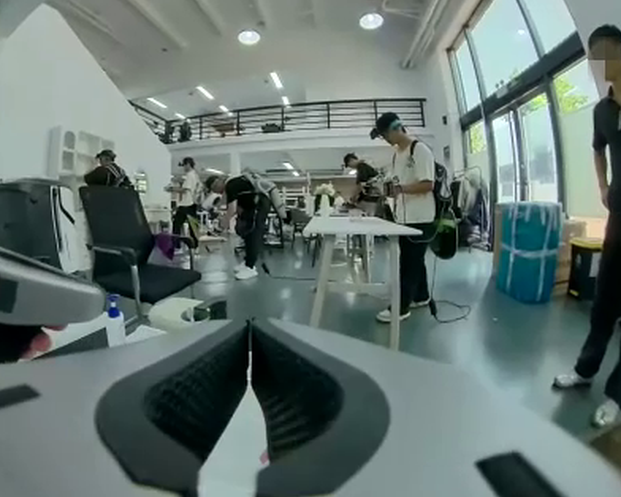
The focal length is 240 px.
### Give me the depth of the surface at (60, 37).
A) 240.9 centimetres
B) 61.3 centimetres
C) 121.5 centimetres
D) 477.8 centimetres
C)

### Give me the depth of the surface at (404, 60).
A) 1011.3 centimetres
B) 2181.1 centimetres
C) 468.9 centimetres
C)

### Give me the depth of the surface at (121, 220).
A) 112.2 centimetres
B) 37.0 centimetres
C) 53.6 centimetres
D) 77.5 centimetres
A)

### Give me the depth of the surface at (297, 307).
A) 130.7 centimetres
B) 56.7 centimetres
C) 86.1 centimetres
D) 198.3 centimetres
D)

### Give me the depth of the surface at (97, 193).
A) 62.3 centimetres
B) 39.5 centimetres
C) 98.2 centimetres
C)

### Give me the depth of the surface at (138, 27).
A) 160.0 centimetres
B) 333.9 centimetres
B)

